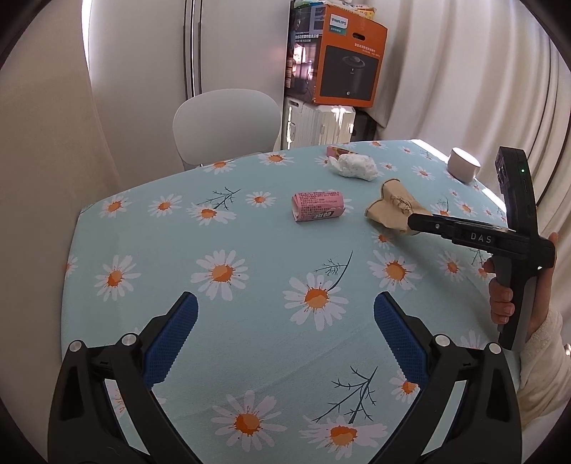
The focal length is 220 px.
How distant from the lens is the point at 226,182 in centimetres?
33.3

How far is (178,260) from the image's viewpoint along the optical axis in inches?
8.80

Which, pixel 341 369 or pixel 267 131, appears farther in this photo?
pixel 267 131

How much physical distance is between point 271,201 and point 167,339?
0.812ft

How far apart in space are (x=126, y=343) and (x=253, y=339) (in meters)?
0.128

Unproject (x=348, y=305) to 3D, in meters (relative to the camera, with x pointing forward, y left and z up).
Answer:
(0.202, -0.063, -0.072)

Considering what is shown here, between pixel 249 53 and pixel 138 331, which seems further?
pixel 249 53

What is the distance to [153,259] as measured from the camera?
0.220 metres

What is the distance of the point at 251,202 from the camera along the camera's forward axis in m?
0.301

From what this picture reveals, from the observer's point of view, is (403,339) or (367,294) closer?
(403,339)

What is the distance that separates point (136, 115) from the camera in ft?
2.410

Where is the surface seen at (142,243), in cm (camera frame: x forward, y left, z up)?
(23.4, 17.7, -1.4)

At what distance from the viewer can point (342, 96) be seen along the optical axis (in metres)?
0.932

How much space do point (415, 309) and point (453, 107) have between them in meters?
1.028

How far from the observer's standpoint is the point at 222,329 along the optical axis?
176 millimetres

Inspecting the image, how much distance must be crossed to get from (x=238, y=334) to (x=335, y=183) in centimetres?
27.6

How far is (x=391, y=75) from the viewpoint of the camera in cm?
90.5

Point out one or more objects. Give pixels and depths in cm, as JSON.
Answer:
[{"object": "orange box", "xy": [344, 68], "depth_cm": 81.4}, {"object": "crumpled white tissue", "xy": [355, 168], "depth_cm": 34.7}, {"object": "pink wrapper", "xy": [318, 207], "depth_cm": 26.6}, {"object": "white cup", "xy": [463, 170], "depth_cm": 42.0}, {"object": "white chair", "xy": [225, 125], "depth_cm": 67.9}]
